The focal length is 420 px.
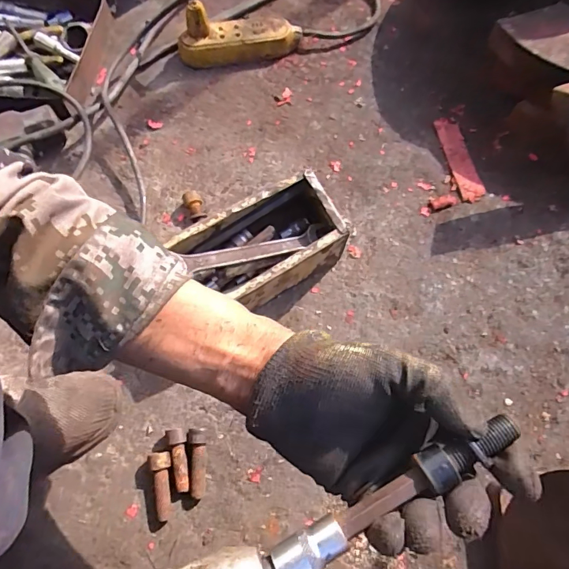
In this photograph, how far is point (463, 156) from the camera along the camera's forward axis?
596 mm

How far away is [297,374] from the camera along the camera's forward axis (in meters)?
0.25

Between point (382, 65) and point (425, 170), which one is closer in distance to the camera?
point (425, 170)

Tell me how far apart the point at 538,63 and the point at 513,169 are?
0.436 feet

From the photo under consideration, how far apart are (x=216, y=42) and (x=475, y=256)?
1.628ft

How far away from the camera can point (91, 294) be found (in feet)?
0.87

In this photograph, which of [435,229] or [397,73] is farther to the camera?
[397,73]

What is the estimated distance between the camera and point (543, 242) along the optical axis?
55.2cm

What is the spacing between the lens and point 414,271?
0.54 metres

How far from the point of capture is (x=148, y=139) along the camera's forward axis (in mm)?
619

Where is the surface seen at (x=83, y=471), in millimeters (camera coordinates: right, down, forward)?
(-218, 203, 459)

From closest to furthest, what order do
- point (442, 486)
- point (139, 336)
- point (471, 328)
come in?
point (442, 486)
point (139, 336)
point (471, 328)

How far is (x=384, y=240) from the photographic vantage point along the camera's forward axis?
0.56m

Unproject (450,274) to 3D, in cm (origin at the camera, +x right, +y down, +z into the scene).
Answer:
(21.3, -1.2, 54.1)

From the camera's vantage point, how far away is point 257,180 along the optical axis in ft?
1.94

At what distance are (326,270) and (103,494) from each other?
0.36 meters

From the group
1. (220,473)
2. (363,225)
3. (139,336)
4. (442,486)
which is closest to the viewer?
(442,486)

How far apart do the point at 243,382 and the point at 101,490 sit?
0.29 metres

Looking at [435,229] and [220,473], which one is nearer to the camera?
[220,473]

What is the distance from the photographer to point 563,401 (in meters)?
0.49

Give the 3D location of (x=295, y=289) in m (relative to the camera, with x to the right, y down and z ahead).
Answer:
(0.013, 0.006, 0.534)

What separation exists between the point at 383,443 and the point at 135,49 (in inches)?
26.93

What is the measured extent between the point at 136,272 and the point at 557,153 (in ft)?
1.95
